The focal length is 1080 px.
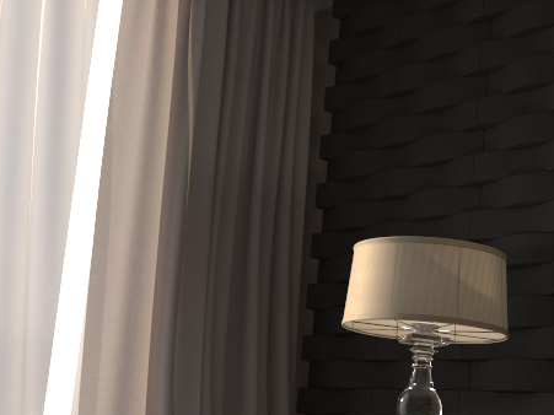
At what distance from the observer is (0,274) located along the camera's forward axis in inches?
130

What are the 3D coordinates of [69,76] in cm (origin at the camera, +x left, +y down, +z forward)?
(67, -42, 354)

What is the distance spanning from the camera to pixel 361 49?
4.27 metres

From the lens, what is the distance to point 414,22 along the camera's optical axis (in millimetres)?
4027

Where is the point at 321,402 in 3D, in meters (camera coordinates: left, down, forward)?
(-0.16, 0.72, 3.99)

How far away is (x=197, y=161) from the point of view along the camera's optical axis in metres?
3.91

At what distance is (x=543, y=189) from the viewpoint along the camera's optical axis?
11.1 feet

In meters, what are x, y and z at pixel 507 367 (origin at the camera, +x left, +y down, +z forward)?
(-0.72, 0.50, 3.33)

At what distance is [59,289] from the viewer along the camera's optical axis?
346 centimetres

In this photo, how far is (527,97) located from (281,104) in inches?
42.5

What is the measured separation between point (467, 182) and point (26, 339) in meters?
1.53

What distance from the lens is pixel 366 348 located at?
151 inches

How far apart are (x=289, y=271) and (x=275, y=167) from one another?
0.41m

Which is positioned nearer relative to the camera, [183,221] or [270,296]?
[183,221]

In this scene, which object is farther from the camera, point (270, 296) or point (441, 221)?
point (270, 296)

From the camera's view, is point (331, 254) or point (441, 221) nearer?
point (441, 221)

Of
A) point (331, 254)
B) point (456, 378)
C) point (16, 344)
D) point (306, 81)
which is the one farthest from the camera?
point (306, 81)

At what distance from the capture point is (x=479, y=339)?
313 centimetres

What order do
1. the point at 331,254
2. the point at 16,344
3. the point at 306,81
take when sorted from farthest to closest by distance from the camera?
the point at 306,81 > the point at 331,254 > the point at 16,344

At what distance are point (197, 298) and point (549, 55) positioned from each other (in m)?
1.45

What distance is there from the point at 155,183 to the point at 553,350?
1.43 meters

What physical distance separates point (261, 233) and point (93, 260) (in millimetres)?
729

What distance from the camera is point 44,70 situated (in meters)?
3.54
